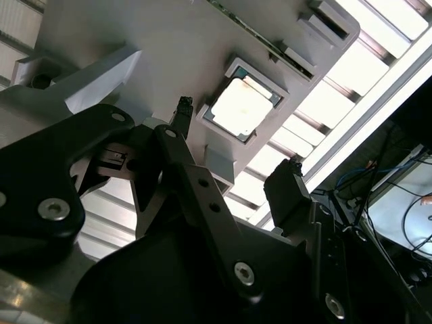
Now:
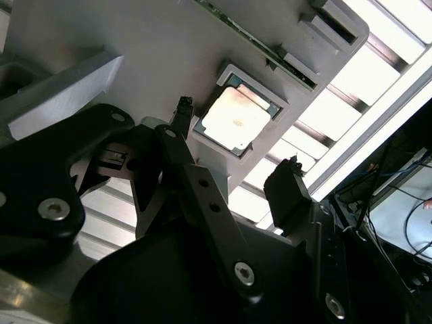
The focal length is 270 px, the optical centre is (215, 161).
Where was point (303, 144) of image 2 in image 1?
[302, 131]
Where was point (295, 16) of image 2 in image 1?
[294, 15]
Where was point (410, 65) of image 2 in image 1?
[397, 59]
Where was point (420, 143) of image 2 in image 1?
[418, 140]
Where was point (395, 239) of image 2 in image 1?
[393, 234]
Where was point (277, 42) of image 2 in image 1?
[279, 38]
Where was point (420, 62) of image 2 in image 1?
[406, 56]
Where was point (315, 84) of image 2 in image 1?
[312, 75]
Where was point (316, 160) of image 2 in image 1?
[314, 147]
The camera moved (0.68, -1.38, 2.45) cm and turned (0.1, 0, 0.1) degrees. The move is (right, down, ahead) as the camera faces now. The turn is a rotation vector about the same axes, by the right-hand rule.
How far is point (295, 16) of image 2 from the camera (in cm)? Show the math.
Match in image 1: (294, 15)
Lens distortion: small
With the camera's turn undone = (294, 15) rotated by (-0.1, 0, -0.1) degrees = (294, 15)
Shift in x = 294 − 295 = -1 px, too small to triangulate
Estimated depth ≈ 18.2 cm
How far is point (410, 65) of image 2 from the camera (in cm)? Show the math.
Match in image 1: (397, 59)
Lens distortion: small
With the camera's turn undone = (397, 59) rotated by (-0.1, 0, -0.1) degrees = (397, 59)
Shift in x = 397 − 410 = -13 px
Pixels from centre = 397 − 215 = 182 px
Depth = (focal length × move right − pixels from centre × move ahead) ÷ shift = (270 × 0.68 − 182 × 2.45) ÷ (-13) = (183.6 − 445.9) ÷ (-13) = -262.3 ÷ (-13) = 20.2 cm
